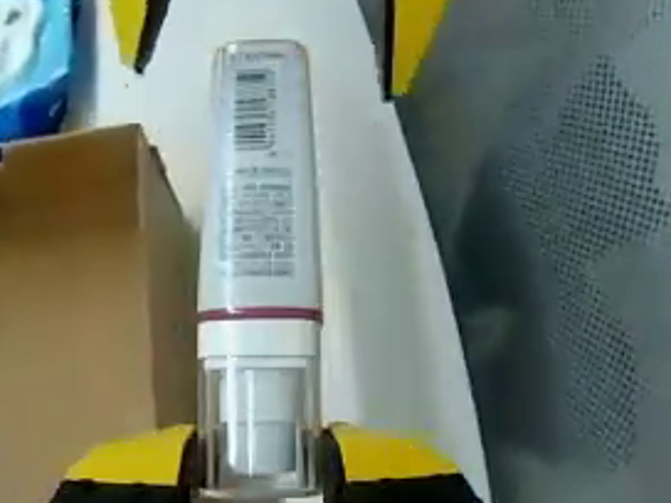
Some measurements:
- true width of the tube: 0.027 meters.
- the tube observed depth: 0.116 meters.
